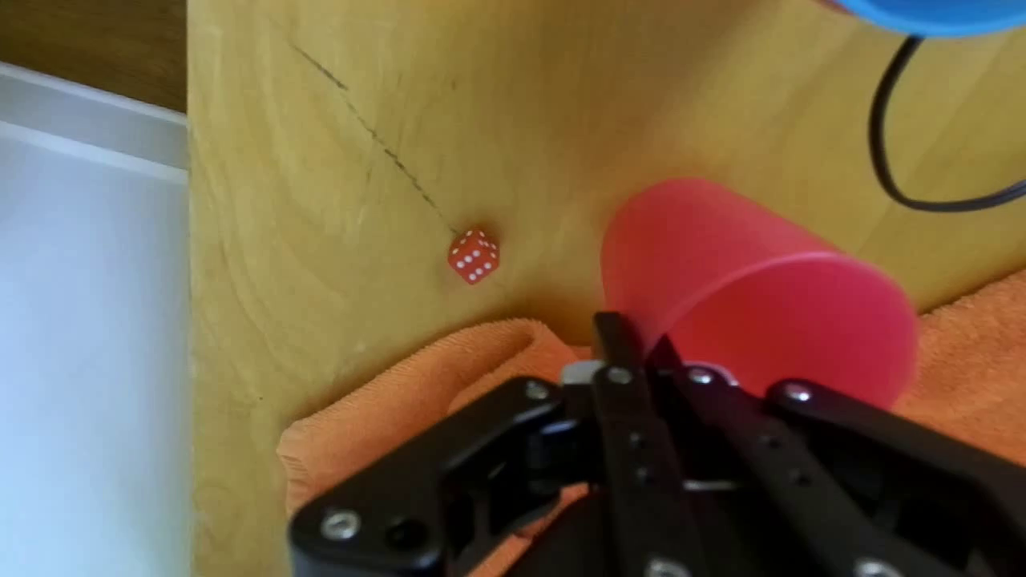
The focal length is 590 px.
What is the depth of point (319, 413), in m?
0.285
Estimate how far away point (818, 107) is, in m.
0.213
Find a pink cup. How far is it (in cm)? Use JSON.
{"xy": [706, 232], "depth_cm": 16.2}
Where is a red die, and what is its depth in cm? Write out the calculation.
Location: (474, 255)
Edge pixels: (456, 273), (492, 237)
Apparent span = √((492 - 456)² + (273 - 237)²) = 51 px
Real span ≈ 2.0 cm
Depth = focal length · real span / apparent span = 590 · 2.0 / 51 = 23.1 cm
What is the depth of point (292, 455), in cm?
29.2
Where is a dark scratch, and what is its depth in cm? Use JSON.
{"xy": [397, 161], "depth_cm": 22.3}
